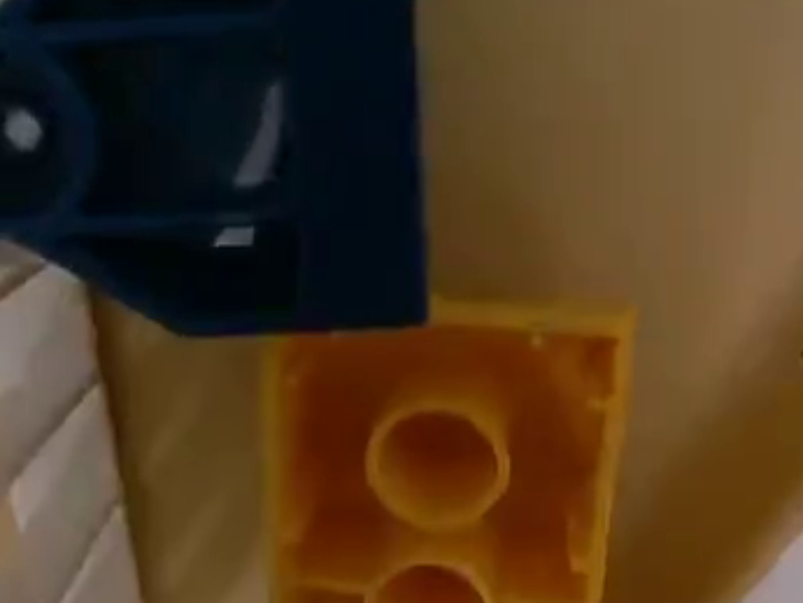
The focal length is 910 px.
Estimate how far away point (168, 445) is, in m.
0.112
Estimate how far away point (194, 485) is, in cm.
11.3
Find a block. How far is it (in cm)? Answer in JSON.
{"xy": [443, 457], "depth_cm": 8.8}
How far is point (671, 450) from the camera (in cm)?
10.3
